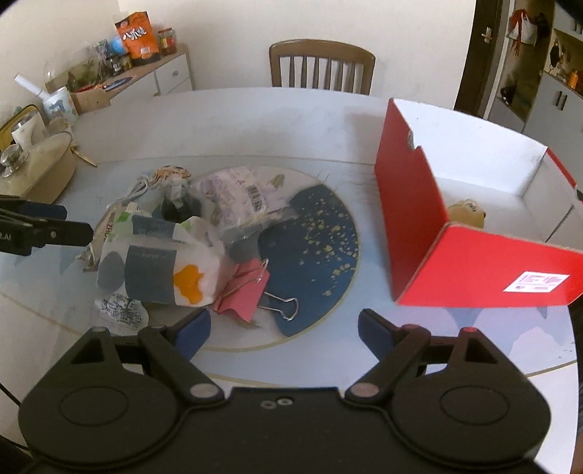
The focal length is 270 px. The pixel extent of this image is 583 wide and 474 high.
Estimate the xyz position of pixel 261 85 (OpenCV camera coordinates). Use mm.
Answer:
(-113, -760, 1091)

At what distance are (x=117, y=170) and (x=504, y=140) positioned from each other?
583mm

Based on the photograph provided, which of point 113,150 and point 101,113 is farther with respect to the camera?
point 101,113

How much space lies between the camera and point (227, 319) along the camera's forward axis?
220 millimetres

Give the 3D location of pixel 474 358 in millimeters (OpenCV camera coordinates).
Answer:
(61, 35, 67)

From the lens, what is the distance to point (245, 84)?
109.3 centimetres

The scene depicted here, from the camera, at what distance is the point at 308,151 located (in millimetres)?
369

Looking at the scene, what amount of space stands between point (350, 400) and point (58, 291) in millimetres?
333

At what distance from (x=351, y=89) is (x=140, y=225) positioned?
1.10 m

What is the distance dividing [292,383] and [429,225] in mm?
151

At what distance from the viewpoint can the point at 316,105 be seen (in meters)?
0.47

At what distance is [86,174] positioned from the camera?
1.229 feet

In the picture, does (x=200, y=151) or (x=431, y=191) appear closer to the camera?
(x=431, y=191)

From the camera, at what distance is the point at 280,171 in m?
0.34

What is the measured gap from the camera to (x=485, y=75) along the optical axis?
176.8 cm

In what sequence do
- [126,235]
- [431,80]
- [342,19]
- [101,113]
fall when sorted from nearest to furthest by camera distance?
[126,235], [101,113], [342,19], [431,80]

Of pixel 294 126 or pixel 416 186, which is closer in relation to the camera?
pixel 416 186

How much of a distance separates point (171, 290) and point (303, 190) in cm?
19.1

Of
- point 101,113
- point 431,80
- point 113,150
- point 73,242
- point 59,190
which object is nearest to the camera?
point 73,242

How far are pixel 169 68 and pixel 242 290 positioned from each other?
1099 millimetres

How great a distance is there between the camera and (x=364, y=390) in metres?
0.06

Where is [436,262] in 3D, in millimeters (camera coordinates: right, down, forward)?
(103, 9, 165)

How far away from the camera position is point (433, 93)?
0.97m
